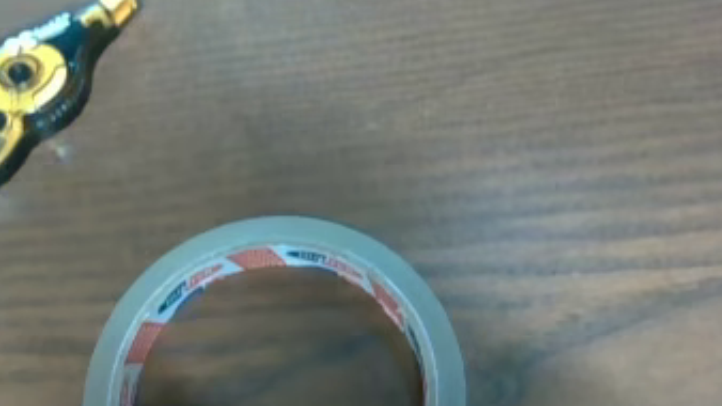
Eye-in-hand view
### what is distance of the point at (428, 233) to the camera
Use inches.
7.8 in

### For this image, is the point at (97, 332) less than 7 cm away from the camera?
nope

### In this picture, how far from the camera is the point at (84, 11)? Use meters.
0.235 m

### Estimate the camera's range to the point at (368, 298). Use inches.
7.5 in

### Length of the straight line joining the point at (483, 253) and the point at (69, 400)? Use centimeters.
12.0 cm

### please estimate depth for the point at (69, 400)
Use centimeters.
17.6 cm

